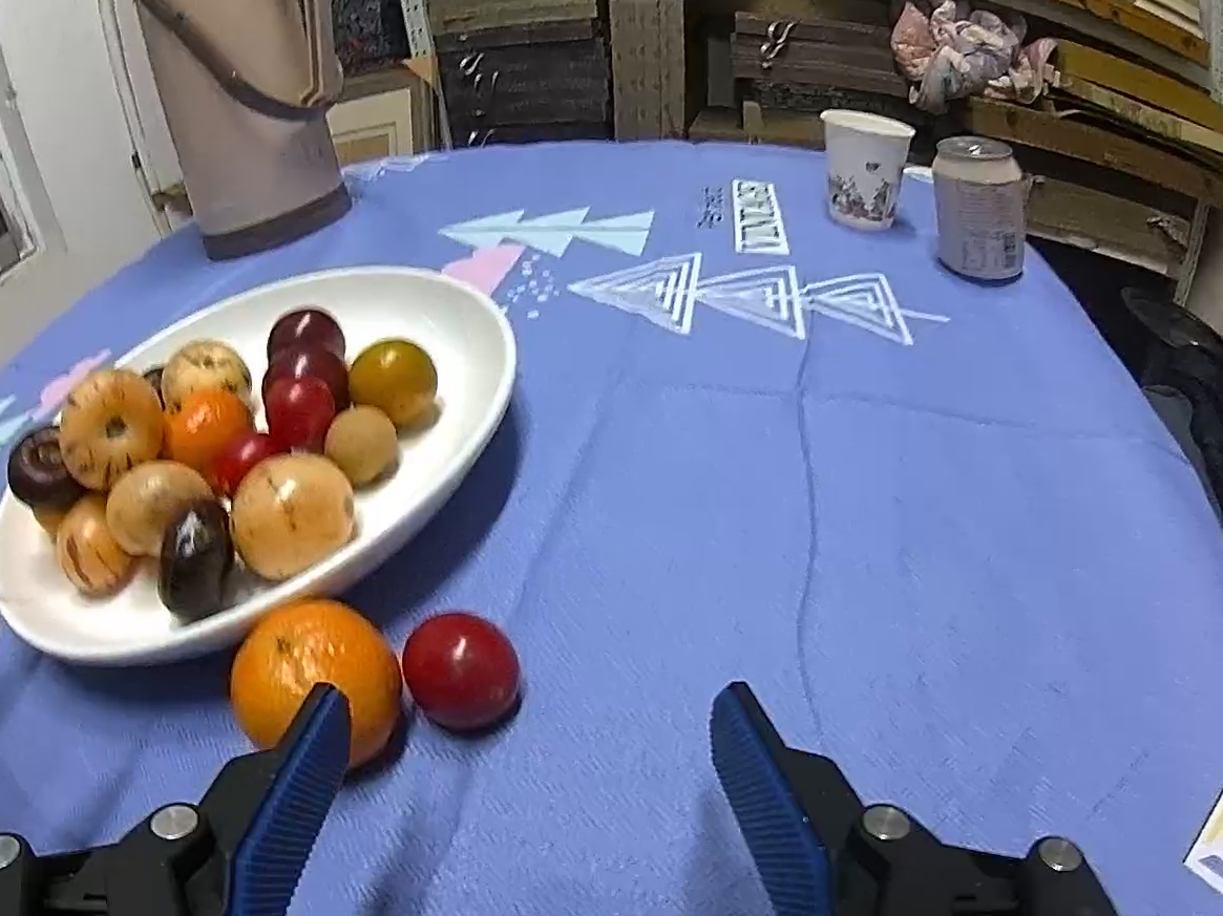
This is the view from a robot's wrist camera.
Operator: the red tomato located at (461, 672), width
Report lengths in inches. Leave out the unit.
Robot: 1.2
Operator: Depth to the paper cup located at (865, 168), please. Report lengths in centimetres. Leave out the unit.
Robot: 36.1
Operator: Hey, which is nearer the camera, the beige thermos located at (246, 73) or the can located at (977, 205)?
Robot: can
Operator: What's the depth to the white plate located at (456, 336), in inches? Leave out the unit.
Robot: 11.5
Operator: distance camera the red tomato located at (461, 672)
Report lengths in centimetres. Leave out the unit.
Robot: 16.0
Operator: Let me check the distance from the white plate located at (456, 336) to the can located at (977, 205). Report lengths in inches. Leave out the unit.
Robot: 13.2
